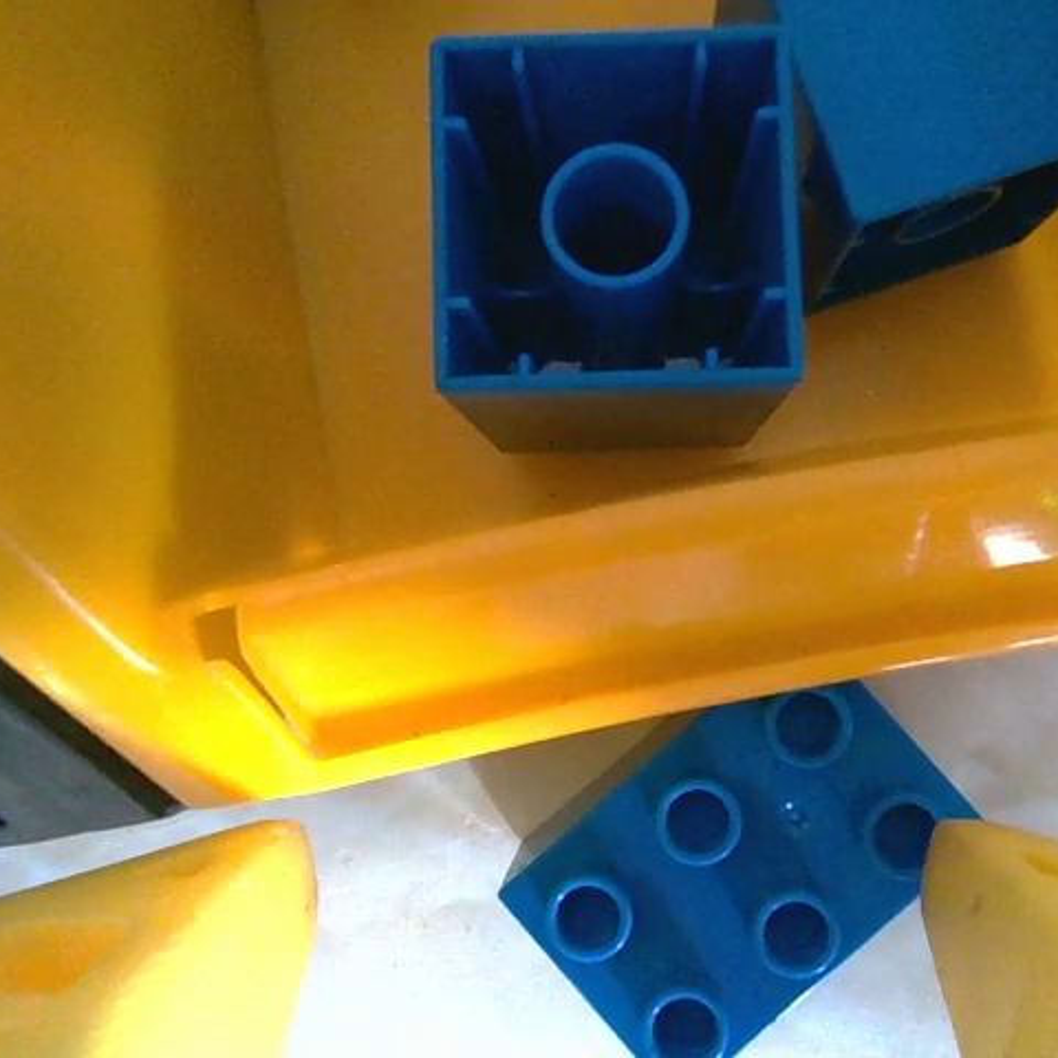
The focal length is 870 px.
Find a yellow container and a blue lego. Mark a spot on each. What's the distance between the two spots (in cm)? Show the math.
Yellow container: at (203, 501), depth ≈ 8.2 cm
Blue lego: at (737, 865), depth ≈ 9.8 cm
Gap across the image ≈ 6.6 cm
Depth gap = 9.8 − 8.2 = 1.6 cm
Straight-line distance = √(gap across the image² + depth gap²) = √(6.6² + 1.6²) = 6.8 cm
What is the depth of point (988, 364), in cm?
11.6
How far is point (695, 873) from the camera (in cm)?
9.8
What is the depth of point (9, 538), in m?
0.059
